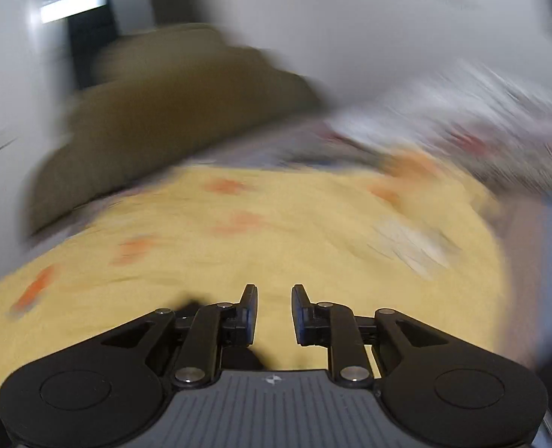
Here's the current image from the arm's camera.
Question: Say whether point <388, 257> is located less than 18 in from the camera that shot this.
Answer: Yes.

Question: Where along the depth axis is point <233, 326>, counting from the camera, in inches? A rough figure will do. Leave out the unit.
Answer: 4

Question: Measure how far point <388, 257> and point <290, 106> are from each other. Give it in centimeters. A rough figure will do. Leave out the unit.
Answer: 169

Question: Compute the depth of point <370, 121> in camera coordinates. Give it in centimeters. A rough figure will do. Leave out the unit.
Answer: 70

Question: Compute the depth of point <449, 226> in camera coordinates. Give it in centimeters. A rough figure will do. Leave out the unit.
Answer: 24

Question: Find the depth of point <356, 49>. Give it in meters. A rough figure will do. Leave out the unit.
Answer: 1.48

